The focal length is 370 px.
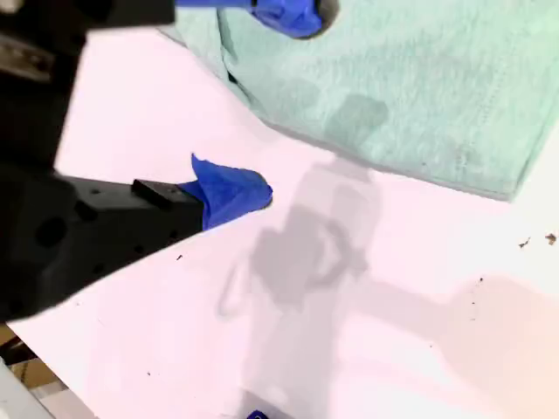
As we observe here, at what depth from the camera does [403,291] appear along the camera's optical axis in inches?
6.02

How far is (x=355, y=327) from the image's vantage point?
0.16 metres

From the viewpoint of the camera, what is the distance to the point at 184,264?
22.6 cm

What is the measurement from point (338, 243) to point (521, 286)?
0.234 ft

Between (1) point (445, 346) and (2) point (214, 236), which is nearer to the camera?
(1) point (445, 346)

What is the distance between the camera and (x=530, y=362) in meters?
0.13

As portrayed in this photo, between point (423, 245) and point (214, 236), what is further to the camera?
point (214, 236)

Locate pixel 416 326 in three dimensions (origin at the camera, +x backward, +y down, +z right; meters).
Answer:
(-0.149, 0.054, 0.046)

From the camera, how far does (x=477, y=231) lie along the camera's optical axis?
141 mm

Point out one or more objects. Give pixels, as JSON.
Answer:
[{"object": "cloth", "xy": [419, 78]}]

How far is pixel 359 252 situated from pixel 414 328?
39mm

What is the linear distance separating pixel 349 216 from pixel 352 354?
0.07 metres

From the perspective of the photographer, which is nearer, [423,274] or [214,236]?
[423,274]

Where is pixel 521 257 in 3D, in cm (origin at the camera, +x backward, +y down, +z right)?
(-13.3, 2.1, 7.7)

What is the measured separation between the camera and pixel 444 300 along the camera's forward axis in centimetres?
14.4

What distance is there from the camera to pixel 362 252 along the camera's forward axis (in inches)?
6.47

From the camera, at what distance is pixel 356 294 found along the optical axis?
16.4 cm

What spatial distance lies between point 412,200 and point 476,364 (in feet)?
0.23
